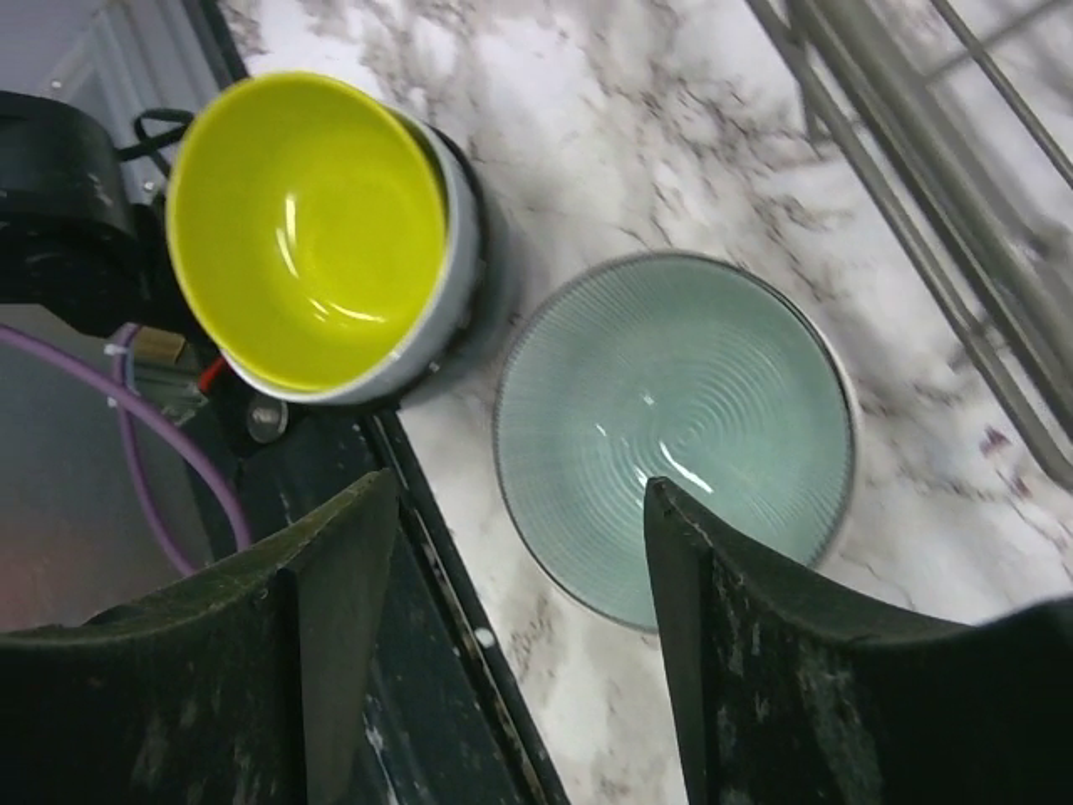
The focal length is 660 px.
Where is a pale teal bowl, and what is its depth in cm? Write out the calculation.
Position in the image: (668, 364)
Edges: (506, 498), (836, 362)
Apparent span = √((836 − 506)² + (498 − 362)²) = 357 px
Physical span ≈ 11.1 cm
Depth = focal length × physical span ÷ apparent span = 660 × 11.1 ÷ 357 = 20.5 cm
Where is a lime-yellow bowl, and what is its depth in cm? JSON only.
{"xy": [307, 213], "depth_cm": 27.8}
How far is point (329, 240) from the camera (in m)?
0.28
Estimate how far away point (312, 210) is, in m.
0.28
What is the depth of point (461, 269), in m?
0.23
